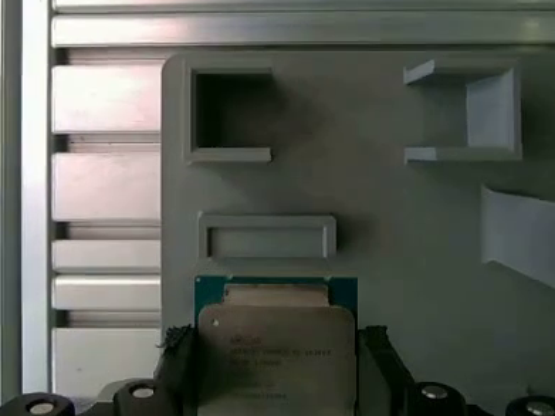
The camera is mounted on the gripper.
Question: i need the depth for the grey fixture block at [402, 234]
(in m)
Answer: 0.247 m

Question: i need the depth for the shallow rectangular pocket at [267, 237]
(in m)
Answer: 0.239 m

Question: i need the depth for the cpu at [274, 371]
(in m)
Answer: 0.150 m

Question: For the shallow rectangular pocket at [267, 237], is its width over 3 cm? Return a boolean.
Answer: false

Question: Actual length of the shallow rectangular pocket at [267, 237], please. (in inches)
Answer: 2.2 in

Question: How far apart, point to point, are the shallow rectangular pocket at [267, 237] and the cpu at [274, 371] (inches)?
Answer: 3.6 in

